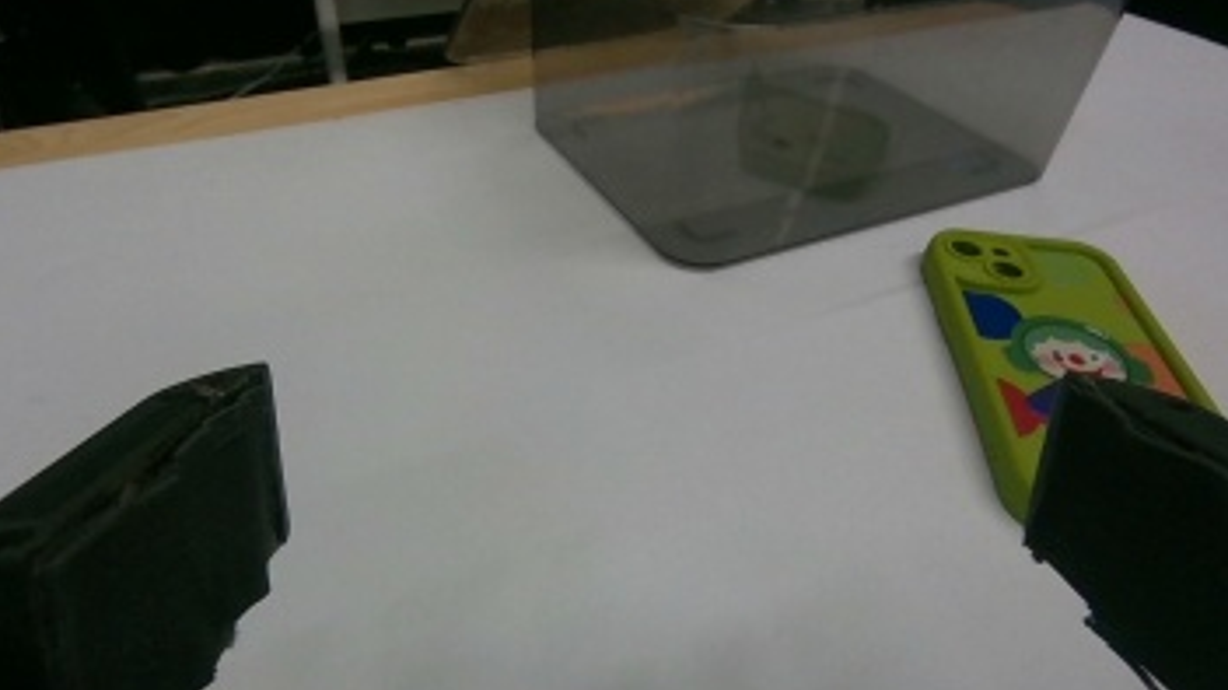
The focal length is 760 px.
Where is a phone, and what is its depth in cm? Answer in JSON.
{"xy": [1044, 316], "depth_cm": 28.2}
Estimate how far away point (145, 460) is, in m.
0.066
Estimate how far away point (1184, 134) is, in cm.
42.7
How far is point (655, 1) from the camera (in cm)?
27.0
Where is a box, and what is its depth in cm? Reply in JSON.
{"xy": [792, 96], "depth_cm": 27.3}
